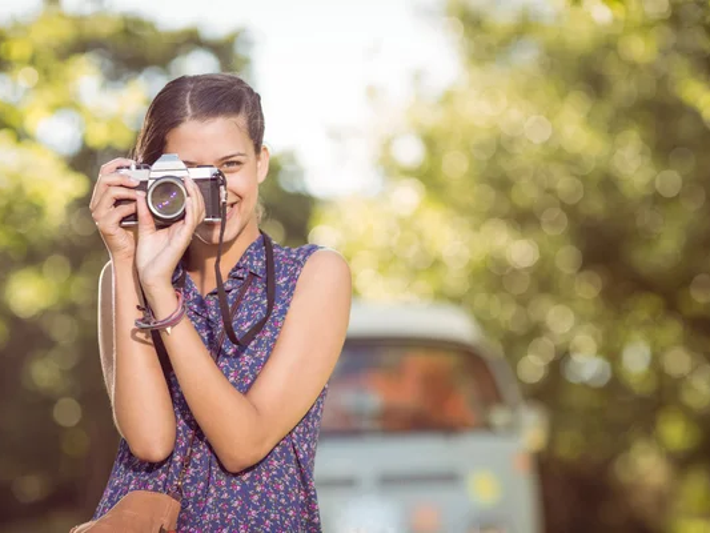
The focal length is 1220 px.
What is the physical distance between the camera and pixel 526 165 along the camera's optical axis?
18085 mm

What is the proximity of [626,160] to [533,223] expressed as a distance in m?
1.84

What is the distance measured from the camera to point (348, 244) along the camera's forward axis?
18.8 meters

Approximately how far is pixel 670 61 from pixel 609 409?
5.15 m

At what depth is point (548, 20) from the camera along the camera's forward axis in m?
19.3

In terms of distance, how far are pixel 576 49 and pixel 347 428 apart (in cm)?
1292

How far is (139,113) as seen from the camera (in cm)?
1263

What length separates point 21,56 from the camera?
357 inches

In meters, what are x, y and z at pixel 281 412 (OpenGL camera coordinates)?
(-0.15, -0.30, -2.49)

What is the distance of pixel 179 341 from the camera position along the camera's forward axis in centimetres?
238

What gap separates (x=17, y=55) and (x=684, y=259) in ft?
35.2

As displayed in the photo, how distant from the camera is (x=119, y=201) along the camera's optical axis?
8.57ft

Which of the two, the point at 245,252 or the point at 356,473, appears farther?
the point at 356,473

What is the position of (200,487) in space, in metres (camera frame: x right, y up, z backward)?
(-0.32, -0.45, -2.50)

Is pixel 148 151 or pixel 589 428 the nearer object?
pixel 148 151

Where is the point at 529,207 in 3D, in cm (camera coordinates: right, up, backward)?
(261, 89, -1821)

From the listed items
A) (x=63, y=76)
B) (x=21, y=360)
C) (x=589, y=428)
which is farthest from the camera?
(x=21, y=360)

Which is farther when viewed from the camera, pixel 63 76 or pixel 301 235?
pixel 301 235

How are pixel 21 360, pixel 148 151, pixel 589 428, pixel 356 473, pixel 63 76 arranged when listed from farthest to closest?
pixel 21 360, pixel 589 428, pixel 63 76, pixel 356 473, pixel 148 151

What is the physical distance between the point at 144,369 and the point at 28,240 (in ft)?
25.7

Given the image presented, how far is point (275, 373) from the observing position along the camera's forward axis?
2515mm

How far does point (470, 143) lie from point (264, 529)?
16.5 metres

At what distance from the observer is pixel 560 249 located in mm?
18024
